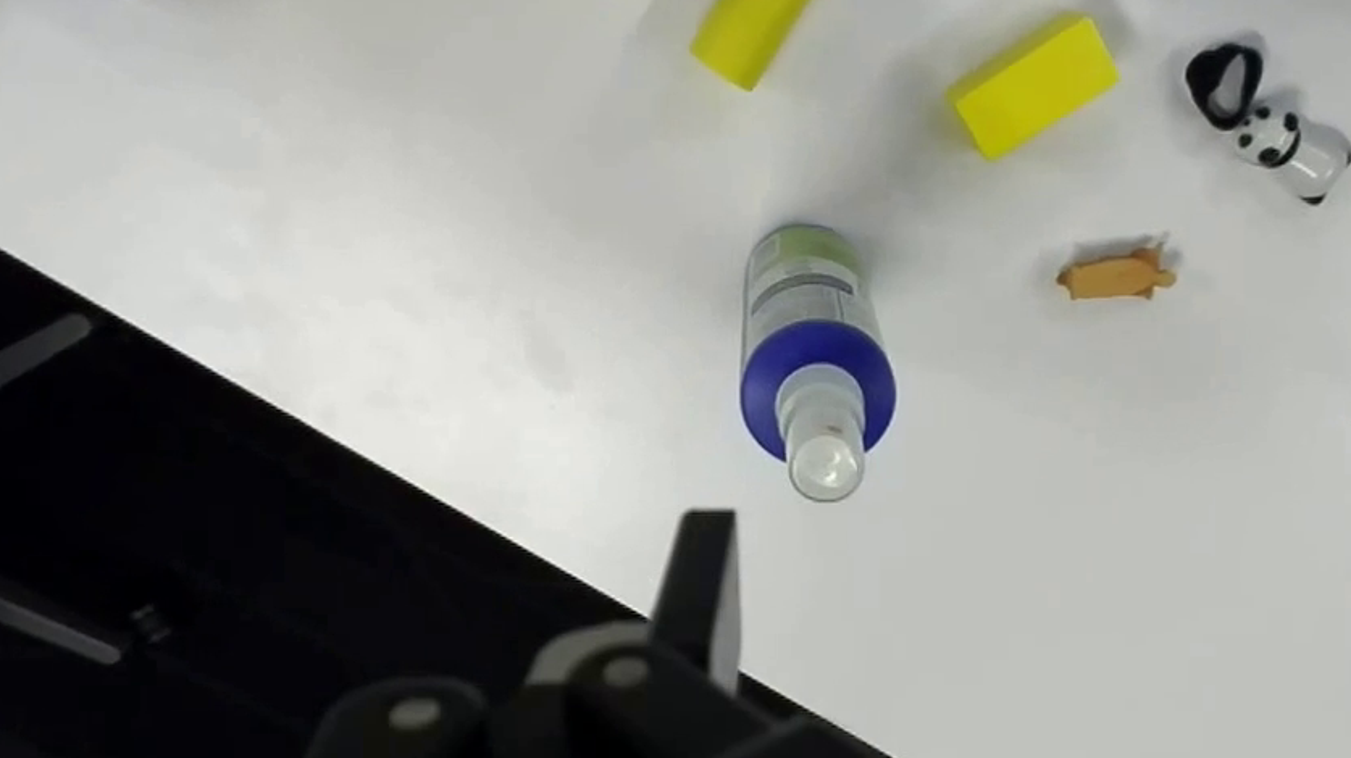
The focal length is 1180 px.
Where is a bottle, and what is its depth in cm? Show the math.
Position in the image: (817, 374)
Edges: (743, 362), (888, 362)
Span in pixels = 888 - 743 = 145 px
Physical span ≈ 4.5 cm
Distance = focal length * physical span / span in pixels = 1180 * 4.5 / 145 = 36.6 cm
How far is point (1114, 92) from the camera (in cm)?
48.1
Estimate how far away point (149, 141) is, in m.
0.47
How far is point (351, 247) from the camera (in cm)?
48.7
